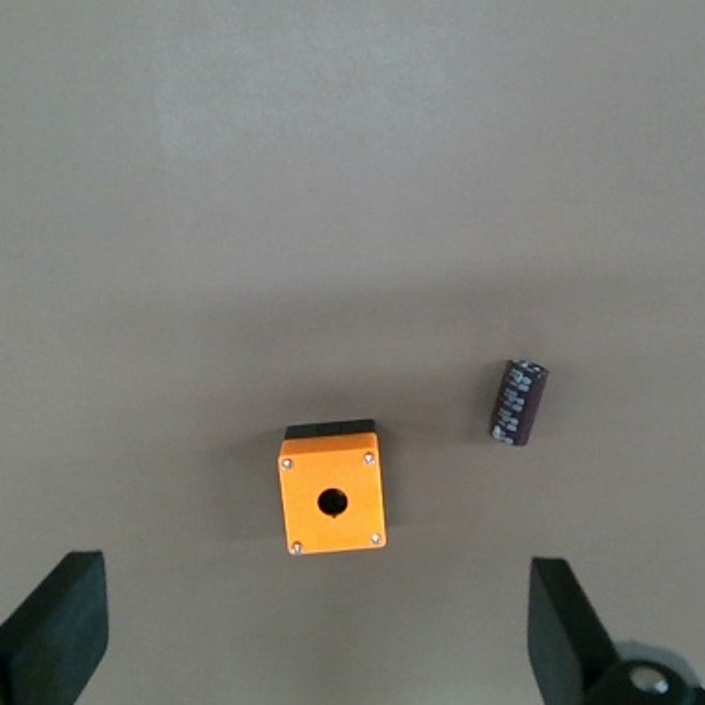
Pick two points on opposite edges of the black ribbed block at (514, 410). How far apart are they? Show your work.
Actual span ≈ 6.5 cm
Opposite edges: (505, 442), (529, 362)
Span in the image = √((529 − 505)² + (442 − 362)²) = 84 px
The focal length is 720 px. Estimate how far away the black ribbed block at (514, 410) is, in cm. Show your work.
Distance from the camera = focal length × actual span ÷ span in the image = 720 × 6.5 ÷ 84 = 55.7 cm
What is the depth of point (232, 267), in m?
0.543
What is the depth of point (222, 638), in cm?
60.5
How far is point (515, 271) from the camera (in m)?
0.549
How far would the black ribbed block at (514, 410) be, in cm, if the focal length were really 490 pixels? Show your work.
Distance from the camera = focal length × actual span ÷ span in the image = 490 × 6.5 ÷ 84 = 37.9 cm
